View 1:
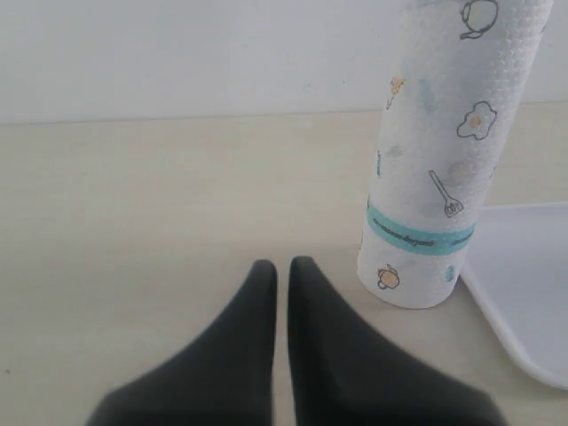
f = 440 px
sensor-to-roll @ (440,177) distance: 27.4 cm.
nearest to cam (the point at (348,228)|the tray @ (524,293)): The tray @ (524,293).
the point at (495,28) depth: 22.4 cm.
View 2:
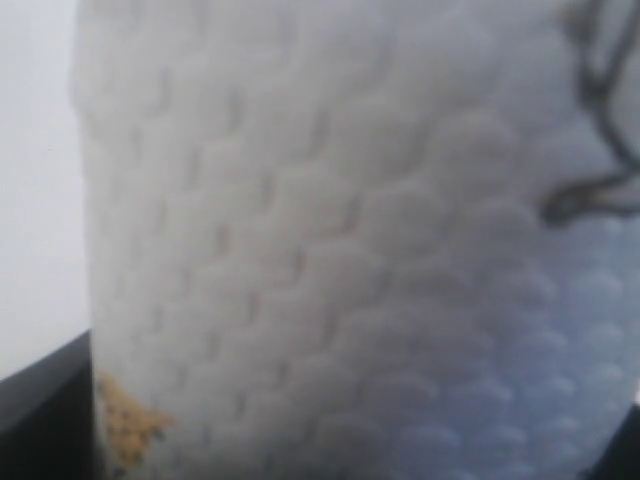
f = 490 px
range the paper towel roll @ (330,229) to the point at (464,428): 3.1 cm.
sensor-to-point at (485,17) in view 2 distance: 4.7 cm.
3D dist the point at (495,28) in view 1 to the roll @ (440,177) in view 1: 9.0 cm.
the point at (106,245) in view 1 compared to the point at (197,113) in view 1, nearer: The point at (106,245) in view 1.
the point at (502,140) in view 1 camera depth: 27.1 cm.
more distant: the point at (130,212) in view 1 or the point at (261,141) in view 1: The point at (261,141) in view 1.
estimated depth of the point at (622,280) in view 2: 5.7 cm.
